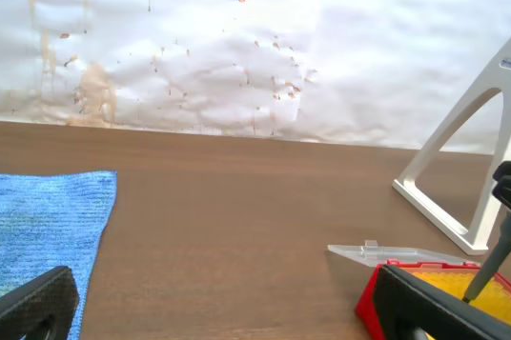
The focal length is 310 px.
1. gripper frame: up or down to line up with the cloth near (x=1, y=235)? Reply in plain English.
You'd move down.
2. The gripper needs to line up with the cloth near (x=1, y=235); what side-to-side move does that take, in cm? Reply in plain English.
Roughly 23.3 cm left.
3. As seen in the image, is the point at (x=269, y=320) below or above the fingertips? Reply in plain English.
In the image, the point at (x=269, y=320) is below the fingertips.
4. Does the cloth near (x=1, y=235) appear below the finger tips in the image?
No.
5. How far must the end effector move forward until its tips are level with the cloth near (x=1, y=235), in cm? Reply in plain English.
About 16.7 cm along the axis.
